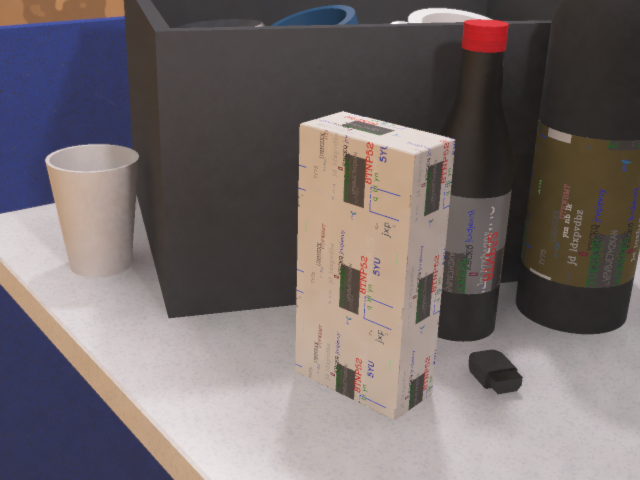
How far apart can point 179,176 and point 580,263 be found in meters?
0.30

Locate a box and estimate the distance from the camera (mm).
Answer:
(371,258), 537 mm

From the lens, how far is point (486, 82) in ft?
1.96

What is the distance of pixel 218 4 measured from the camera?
2.897ft

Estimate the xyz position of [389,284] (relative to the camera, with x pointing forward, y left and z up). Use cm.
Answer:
(53.3, -4.2, -2.7)

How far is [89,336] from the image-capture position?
2.142 ft

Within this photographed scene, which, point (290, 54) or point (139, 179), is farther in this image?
point (139, 179)

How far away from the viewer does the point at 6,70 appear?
104.7 cm

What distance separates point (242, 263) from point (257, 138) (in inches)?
3.96

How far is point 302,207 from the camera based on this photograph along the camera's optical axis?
56.4 cm

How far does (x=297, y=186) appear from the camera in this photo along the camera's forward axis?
2.191 ft

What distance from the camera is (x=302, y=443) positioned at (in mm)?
540

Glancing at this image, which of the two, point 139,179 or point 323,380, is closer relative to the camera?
point 323,380

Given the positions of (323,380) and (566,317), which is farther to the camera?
(566,317)

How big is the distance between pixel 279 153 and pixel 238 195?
0.04m

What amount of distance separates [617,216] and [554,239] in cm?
4.8

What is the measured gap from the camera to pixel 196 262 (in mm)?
669

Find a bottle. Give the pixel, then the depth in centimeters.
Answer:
[477, 187], 61.2 centimeters

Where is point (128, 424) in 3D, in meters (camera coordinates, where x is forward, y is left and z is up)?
(0.595, 0.130, -0.125)
